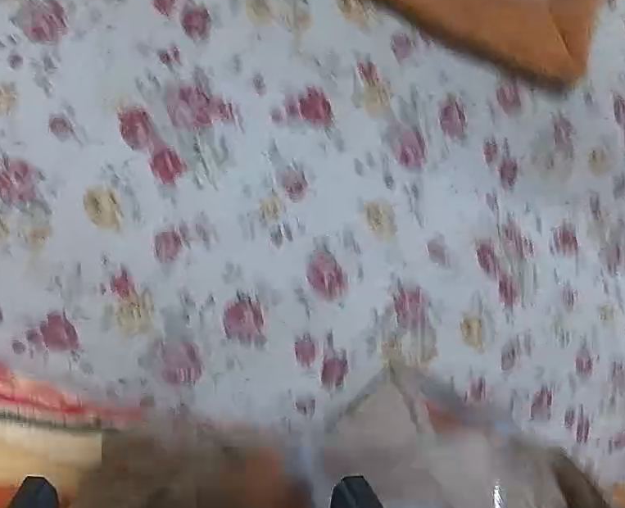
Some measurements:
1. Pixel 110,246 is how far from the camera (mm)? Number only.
278
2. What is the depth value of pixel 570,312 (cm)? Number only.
40.2
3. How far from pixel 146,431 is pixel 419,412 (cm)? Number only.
17.6
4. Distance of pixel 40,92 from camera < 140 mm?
no
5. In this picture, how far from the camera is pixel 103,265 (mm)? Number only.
276
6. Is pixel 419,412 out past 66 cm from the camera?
no
